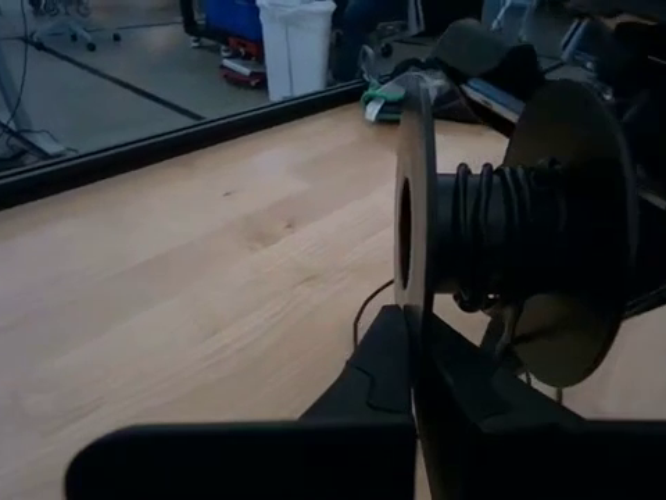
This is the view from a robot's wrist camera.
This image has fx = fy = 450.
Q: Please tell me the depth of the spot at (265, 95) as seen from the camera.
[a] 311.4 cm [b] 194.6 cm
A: a
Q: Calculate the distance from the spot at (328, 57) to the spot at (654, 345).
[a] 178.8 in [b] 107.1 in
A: b
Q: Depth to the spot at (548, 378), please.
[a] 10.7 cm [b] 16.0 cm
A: a
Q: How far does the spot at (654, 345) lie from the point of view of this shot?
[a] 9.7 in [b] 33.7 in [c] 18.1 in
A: a
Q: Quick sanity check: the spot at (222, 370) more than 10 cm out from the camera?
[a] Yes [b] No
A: a
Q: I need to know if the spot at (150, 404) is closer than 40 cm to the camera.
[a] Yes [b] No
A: a
